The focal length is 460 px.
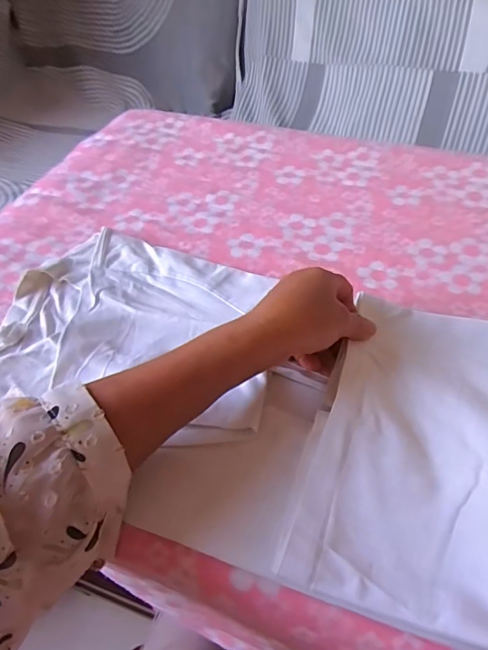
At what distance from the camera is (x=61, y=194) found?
24.01 inches

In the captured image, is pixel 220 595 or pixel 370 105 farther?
pixel 370 105

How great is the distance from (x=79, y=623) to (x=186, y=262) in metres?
0.817

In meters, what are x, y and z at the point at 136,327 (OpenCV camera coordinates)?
(-0.101, 0.004, 0.430)

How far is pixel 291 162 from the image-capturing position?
0.653m

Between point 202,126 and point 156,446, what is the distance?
22.44 inches

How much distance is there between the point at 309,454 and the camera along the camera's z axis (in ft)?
1.051

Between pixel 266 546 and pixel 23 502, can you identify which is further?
pixel 266 546

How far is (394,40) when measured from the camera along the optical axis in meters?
1.277

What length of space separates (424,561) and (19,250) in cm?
50.2

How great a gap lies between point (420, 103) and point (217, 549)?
48.98 inches

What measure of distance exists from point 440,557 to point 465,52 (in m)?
1.272

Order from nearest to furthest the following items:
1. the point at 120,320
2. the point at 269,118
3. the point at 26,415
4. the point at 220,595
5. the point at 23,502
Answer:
the point at 23,502 < the point at 26,415 < the point at 220,595 < the point at 120,320 < the point at 269,118

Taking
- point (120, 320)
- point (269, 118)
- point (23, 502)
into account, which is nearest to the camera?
point (23, 502)

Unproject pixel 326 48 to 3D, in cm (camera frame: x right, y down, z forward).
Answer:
(22.3, -73.3, 135.4)

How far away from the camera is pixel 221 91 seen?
4.903 feet

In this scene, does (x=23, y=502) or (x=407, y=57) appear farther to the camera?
(x=407, y=57)

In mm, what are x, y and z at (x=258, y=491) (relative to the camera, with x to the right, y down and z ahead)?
(10, 116, 303)

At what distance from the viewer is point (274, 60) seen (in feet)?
4.689

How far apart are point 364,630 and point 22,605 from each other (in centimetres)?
20.4

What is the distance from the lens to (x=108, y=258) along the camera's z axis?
49.4 cm

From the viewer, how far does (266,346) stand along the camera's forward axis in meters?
0.309

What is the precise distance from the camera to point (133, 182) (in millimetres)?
632
